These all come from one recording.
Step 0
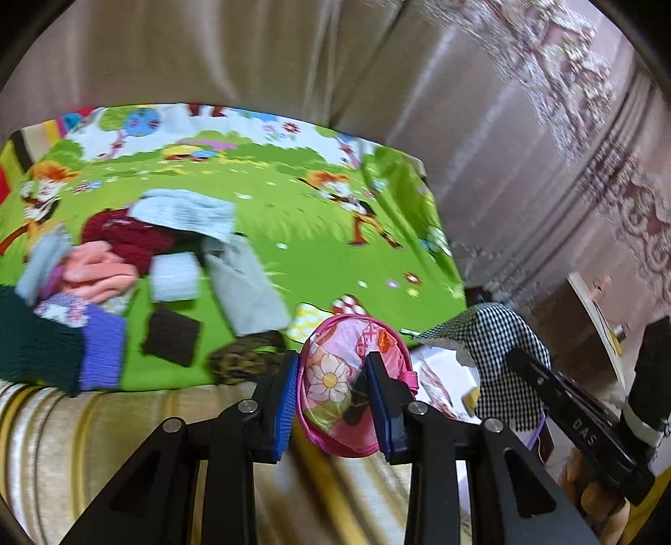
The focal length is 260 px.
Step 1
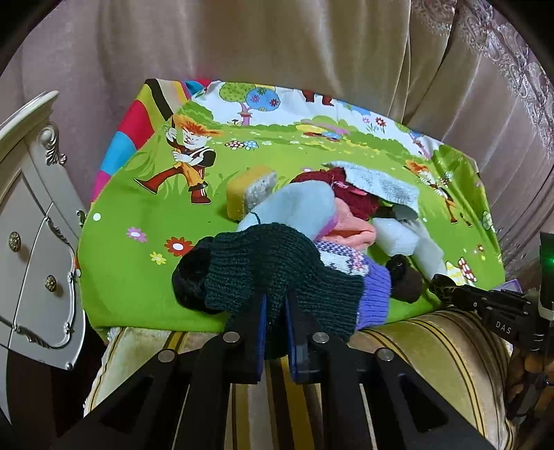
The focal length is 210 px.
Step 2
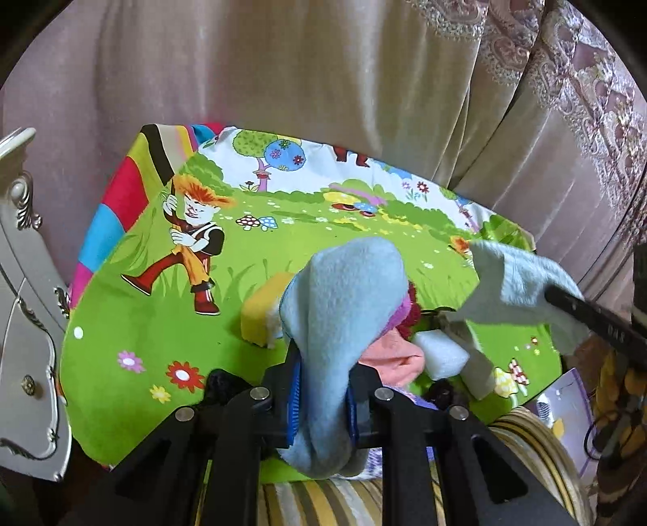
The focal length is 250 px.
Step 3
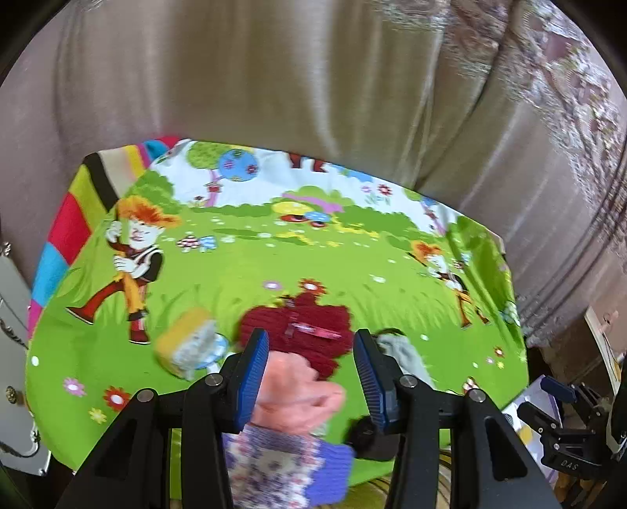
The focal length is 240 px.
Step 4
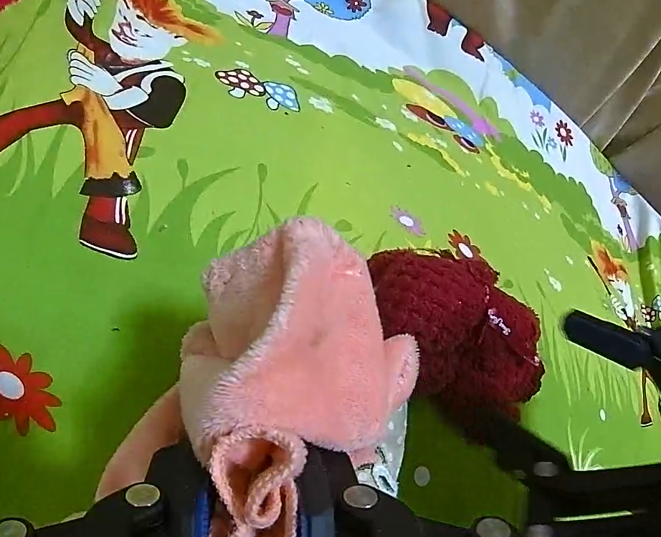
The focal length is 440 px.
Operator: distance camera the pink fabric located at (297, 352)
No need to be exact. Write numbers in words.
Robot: Ten centimetres
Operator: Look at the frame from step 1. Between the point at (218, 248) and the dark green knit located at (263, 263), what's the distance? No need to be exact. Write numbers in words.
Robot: Four centimetres
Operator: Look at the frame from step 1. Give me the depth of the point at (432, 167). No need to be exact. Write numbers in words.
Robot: Fifty-one centimetres
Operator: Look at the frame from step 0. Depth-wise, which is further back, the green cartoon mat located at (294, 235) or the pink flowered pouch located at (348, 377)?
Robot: The green cartoon mat
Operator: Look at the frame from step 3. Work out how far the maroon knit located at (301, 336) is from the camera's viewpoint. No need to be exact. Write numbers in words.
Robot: Twenty-four centimetres
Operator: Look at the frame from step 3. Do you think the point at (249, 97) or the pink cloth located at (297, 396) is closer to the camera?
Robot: The pink cloth located at (297, 396)
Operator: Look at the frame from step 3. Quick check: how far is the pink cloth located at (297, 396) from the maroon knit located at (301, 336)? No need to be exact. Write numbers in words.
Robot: Seven centimetres
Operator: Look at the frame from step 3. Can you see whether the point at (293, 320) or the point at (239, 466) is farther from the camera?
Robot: The point at (293, 320)
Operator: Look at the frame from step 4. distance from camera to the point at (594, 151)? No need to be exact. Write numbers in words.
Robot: Sixty-two centimetres
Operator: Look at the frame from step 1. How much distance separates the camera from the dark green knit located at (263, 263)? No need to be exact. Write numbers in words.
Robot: Thirteen centimetres
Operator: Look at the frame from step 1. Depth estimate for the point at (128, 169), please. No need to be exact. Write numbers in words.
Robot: Twenty-two centimetres
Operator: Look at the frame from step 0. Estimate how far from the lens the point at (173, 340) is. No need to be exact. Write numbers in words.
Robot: Nineteen centimetres
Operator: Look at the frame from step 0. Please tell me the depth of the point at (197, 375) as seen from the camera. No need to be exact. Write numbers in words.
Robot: Twenty centimetres
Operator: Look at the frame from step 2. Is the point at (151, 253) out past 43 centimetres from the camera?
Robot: No
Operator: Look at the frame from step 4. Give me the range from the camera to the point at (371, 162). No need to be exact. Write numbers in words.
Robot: Thirty-one centimetres
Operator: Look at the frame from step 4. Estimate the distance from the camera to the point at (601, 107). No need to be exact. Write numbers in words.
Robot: Fifty-five centimetres
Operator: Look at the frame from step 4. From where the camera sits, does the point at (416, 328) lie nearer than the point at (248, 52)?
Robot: Yes
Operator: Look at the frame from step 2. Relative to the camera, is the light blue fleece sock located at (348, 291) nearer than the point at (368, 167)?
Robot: Yes
